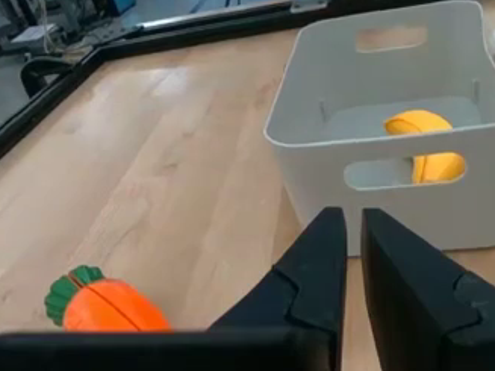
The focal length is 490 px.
the carrot at 108,305 lateral offset relative to the gripper: 11 centimeters to the left.
wrist image vertical delta from the gripper's centerline to the carrot at 108,305: 10 centimeters down.
tool tip to the carrot at 108,305 along axis: 10 centimeters.
